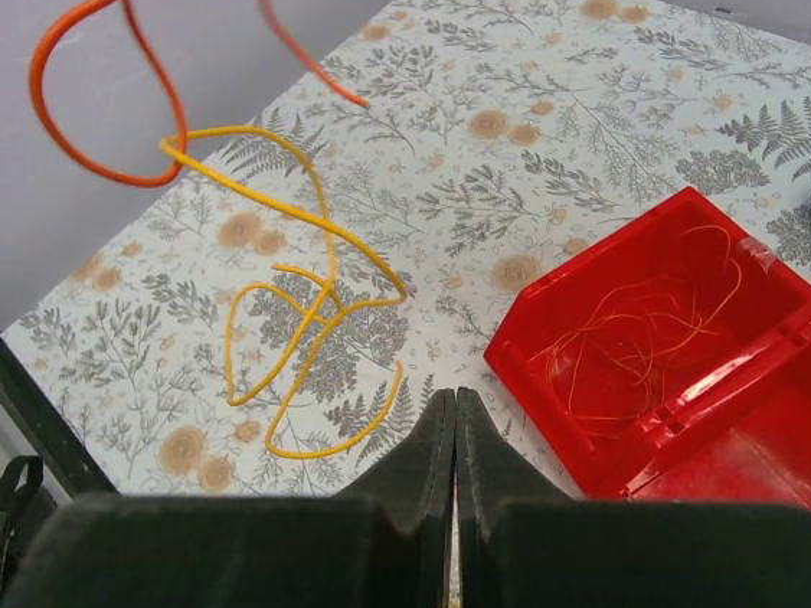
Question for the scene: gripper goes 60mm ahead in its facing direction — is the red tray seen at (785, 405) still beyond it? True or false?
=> true
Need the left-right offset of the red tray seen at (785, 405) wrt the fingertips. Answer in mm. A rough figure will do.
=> right by 218mm
